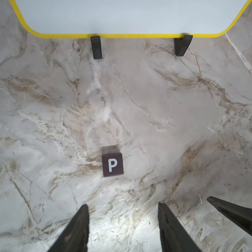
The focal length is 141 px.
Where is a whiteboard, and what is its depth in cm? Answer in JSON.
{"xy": [131, 17], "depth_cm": 18.5}
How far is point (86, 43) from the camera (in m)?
0.214
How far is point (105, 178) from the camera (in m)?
0.217
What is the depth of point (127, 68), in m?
0.225
